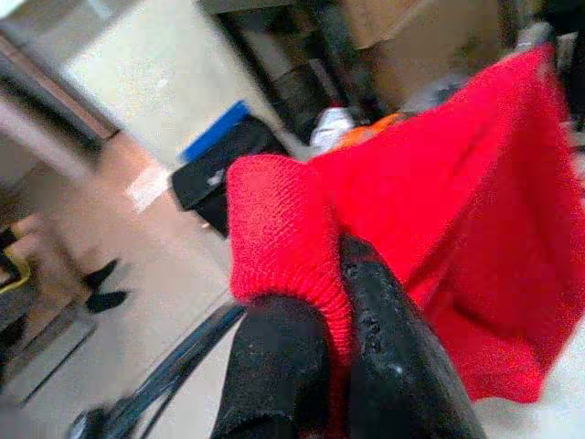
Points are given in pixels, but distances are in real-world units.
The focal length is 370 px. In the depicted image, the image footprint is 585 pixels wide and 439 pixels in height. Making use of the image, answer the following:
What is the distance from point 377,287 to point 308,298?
12mm

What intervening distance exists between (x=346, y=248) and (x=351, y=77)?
1028 mm

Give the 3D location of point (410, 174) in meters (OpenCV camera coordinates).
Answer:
(0.036, -0.013, 0.113)

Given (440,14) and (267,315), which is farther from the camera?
(440,14)

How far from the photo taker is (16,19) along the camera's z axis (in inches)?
43.18

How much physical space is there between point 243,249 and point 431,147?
0.075 metres

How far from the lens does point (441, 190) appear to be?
112 mm

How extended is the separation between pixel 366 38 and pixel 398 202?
1.021m

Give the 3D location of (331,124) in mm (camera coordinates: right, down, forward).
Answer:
(131, -306, 1238)

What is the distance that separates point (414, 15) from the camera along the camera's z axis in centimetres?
97.7

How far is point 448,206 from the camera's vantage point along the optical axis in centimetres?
11.0

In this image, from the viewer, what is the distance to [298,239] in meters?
0.070

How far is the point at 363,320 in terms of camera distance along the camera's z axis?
62 mm

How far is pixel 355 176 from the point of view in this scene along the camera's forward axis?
11.1 cm

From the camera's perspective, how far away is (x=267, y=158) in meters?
0.088

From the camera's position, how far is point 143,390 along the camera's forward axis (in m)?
0.212

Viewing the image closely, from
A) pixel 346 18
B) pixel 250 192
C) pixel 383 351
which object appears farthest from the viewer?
pixel 346 18

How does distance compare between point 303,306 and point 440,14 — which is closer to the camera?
point 303,306

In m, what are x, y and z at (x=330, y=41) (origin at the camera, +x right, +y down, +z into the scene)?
(0.099, -0.456, 0.960)

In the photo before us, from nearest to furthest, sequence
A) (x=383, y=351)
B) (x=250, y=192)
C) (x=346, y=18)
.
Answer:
(x=383, y=351) → (x=250, y=192) → (x=346, y=18)

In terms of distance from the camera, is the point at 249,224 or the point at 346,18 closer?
the point at 249,224

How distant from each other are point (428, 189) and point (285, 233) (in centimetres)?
5.9
